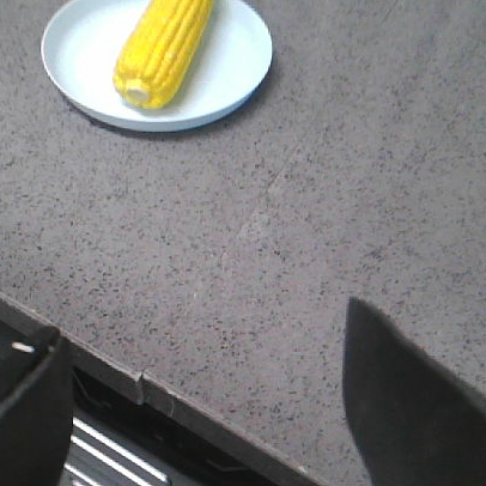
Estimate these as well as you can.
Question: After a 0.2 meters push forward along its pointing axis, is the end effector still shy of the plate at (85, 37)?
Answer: yes

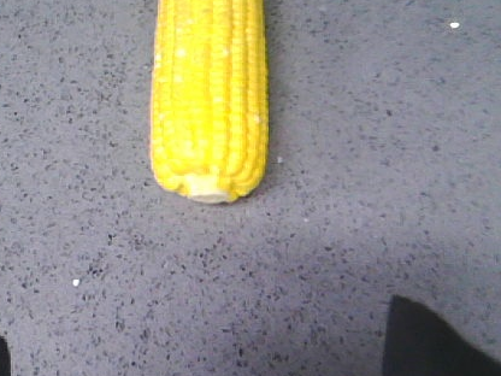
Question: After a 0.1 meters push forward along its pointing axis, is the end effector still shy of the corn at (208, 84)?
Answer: yes

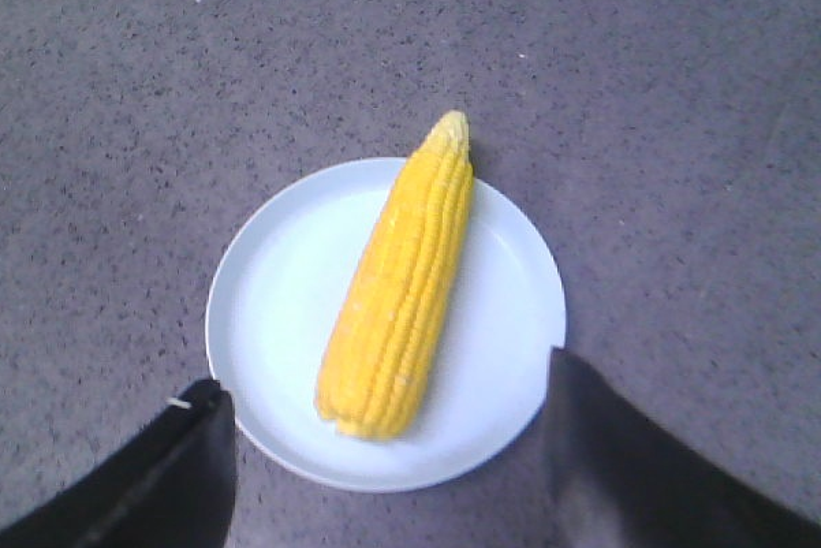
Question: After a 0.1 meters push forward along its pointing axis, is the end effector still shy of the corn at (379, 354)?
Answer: yes

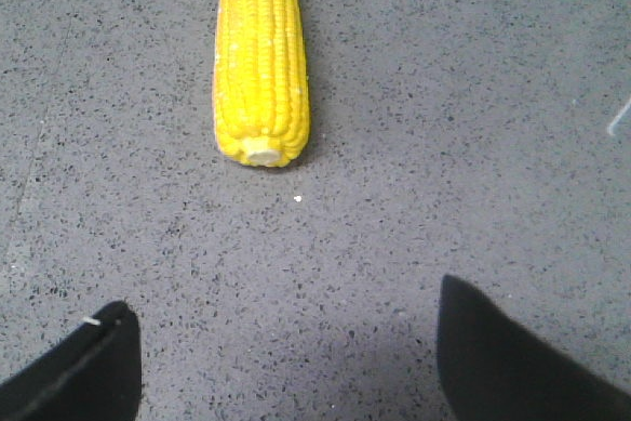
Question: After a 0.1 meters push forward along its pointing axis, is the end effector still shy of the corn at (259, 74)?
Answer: yes

